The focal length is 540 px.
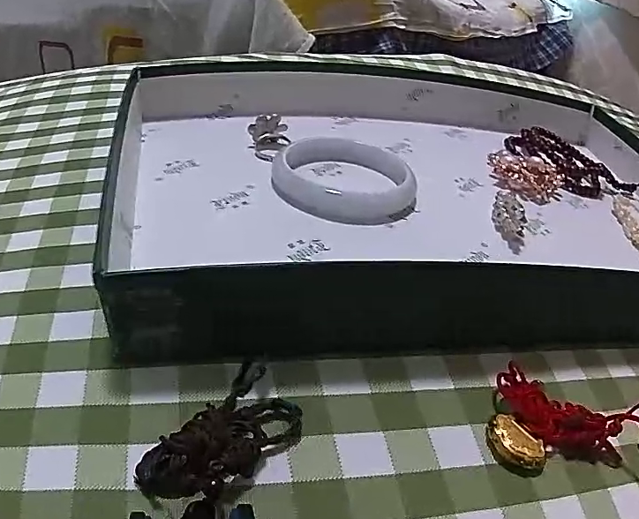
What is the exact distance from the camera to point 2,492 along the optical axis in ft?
0.377

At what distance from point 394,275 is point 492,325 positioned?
0.157 feet

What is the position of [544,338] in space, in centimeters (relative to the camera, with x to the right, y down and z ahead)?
(8.6, 2.5, 19.1)

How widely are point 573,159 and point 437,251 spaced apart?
0.583 ft

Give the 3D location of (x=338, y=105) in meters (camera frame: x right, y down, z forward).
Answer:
(0.015, -0.099, 0.340)

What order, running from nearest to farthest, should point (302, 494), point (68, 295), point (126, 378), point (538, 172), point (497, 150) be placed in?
point (302, 494)
point (126, 378)
point (68, 295)
point (538, 172)
point (497, 150)

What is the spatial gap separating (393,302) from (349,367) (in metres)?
0.026

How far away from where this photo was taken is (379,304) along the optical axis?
0.534 feet

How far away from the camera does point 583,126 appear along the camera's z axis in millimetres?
383

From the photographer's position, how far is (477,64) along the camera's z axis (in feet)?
1.944

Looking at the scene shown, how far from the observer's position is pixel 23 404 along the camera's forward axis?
140 millimetres

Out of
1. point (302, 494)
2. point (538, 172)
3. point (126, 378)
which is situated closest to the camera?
point (302, 494)

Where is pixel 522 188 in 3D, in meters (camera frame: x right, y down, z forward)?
(0.115, -0.044, 0.291)

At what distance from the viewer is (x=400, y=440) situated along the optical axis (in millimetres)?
149

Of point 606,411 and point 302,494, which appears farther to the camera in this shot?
point 606,411

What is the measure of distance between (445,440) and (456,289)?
45mm

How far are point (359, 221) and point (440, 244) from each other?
0.037m

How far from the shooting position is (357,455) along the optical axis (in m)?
0.143

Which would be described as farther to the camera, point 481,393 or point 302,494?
point 481,393

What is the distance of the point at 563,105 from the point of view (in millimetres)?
372

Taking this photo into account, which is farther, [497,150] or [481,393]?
[497,150]

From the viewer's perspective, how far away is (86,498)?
0.119 m
